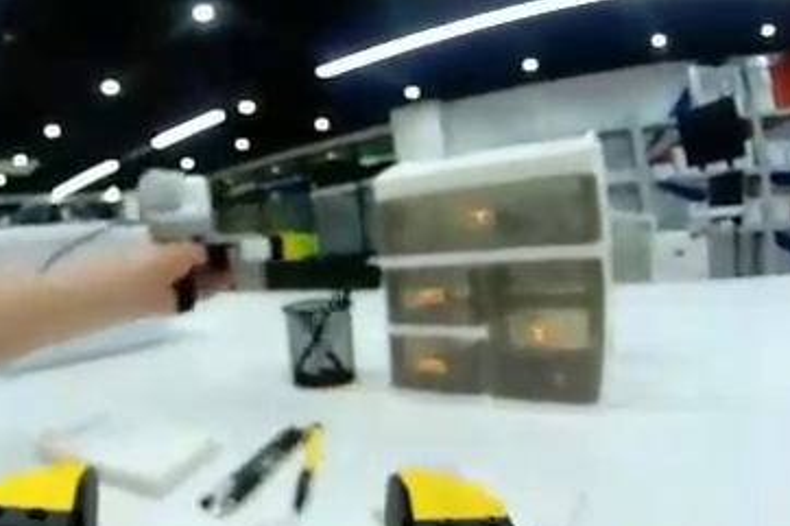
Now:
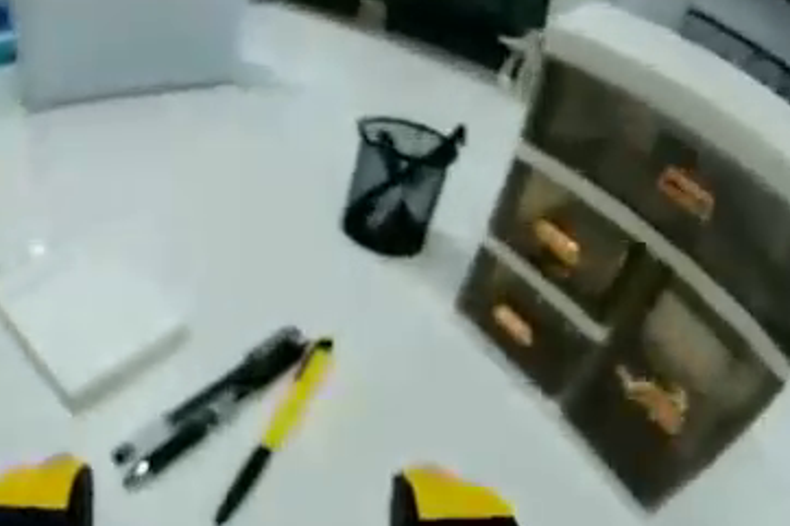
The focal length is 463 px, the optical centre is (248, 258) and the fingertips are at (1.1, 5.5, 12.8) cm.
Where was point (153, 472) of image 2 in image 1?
[236, 502]
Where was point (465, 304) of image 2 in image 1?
[397, 380]
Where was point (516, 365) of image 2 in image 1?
[448, 393]
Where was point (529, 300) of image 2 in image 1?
[433, 345]
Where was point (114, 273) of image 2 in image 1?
[150, 426]
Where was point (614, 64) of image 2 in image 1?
[420, 182]
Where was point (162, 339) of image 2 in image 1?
[203, 449]
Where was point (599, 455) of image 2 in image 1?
[533, 402]
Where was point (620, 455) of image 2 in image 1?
[548, 391]
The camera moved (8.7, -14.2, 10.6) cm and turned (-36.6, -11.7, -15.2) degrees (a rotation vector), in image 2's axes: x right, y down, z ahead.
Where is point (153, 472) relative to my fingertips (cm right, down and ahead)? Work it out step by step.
Same point in image 1: (236, 502)
Lens distortion: significant, but it mostly cancels in the depth
Without the rotation = (236, 502) rotated by (36.6, 11.7, 15.2) degrees = (310, 191)
Disparity in y = 191 - 472 = -281 px
Pixels from centre = 191 - 258 = -67 px
Depth = (focal length · move down - pixels from centre · move ahead) / disparity = (463 · (-14.2) - (-67) · 10.6) / (-281) = (-6574.6 - (-710.2)) / (-281) = -5864.4 / (-281) = 20.9 cm
Right of the camera ≈ -4.7 cm
Down from the camera ≈ 10.6 cm
Offset = (right, down, depth) - fingertips = (-4.7, 10.6, 20.9) - (1.1, 5.5, 12.8) = (-5.8, 5.1, 8.1) cm
Between the fingers? no
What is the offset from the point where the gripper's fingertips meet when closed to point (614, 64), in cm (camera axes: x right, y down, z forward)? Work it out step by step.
Same point in image 1: (420, 182)
Lens distortion: too large to triangulate
Estimated depth ≈ 16.8 cm
Right of the camera ≈ 19.0 cm
Down from the camera ≈ -10.1 cm
Offset = (right, down, depth) - fingertips = (19.0, -10.1, 16.8) - (1.1, 5.5, 12.8) = (17.9, -15.6, 4.0) cm
Between the fingers? no
